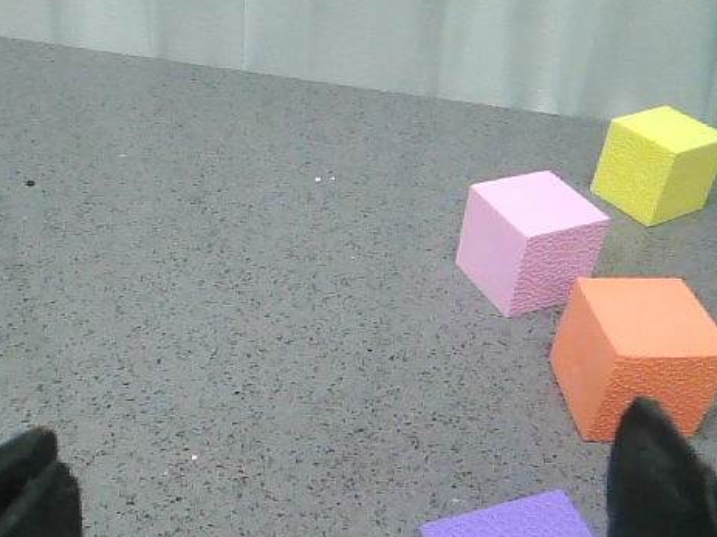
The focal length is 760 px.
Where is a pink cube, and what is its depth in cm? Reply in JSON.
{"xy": [530, 232], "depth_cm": 42.8}
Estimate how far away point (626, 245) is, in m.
0.540
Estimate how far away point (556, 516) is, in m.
0.279
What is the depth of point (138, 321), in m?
0.433
